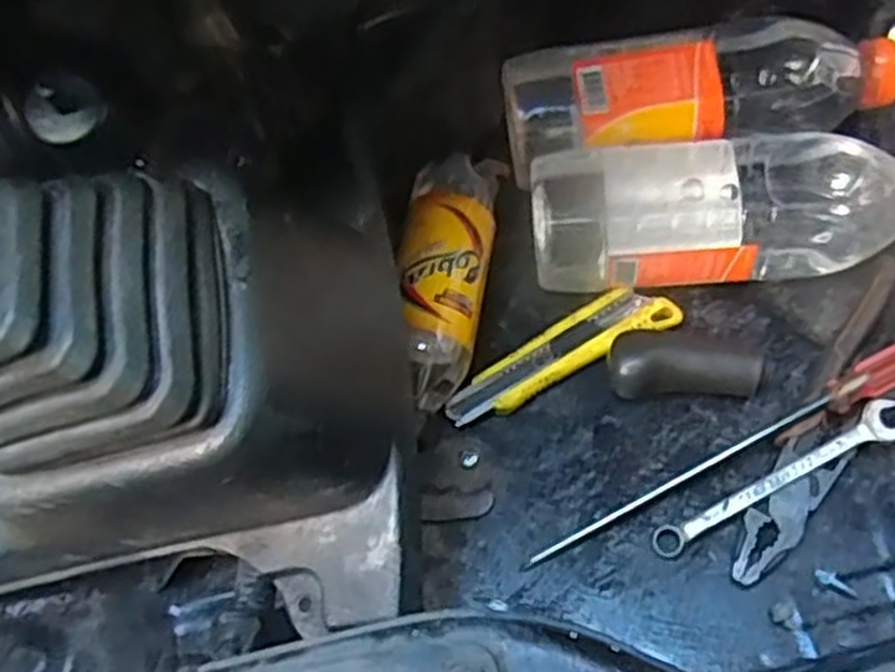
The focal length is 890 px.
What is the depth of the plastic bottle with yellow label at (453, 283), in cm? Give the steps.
Edge pixels: (464, 154), (418, 408)
True size across the line of sight ≈ 15.9 cm
Size in the image = √((464 - 418)² + (408 - 154)²) = 258 px
Distance from the camera = focal length × true size / size in the image = 890 × 15.9 / 258 = 54.8 cm
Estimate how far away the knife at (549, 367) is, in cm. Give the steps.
Edge pixels: (445, 416), (670, 298)
True size across the line of sight ≈ 15.7 cm
Size in the image = √((670 - 445)² + (416 - 298)²) = 254 px
Distance from the camera = focal length × true size / size in the image = 890 × 15.7 / 254 = 55.0 cm
